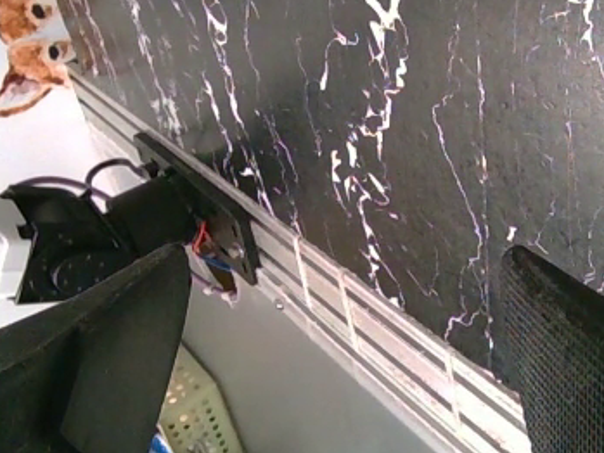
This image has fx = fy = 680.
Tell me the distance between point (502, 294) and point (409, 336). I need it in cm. ~10.0 centimetres
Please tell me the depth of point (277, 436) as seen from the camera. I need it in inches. ~29.1 inches
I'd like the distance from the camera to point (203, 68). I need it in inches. ~17.3 inches
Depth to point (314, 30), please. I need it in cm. ~30.2 centimetres
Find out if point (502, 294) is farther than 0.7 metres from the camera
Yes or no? No
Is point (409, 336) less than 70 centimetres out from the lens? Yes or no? Yes
